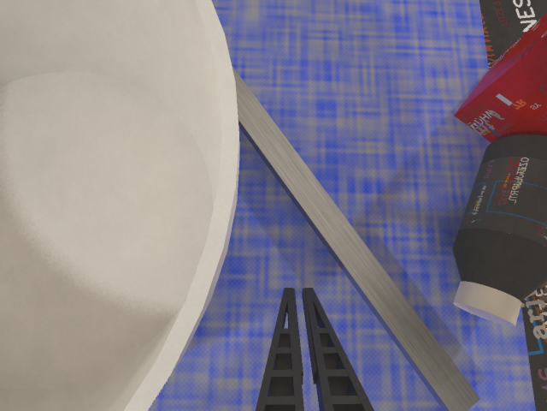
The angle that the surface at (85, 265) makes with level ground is 0°.
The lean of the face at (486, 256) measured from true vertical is 36°.
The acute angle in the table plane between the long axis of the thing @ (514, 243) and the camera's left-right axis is 65°.
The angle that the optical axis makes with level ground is 78°.
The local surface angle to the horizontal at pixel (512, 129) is 90°.
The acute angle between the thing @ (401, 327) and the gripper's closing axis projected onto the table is 56°.
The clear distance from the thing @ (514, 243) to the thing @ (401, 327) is 2.1 cm.
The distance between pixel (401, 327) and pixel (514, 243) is 7.5 cm.
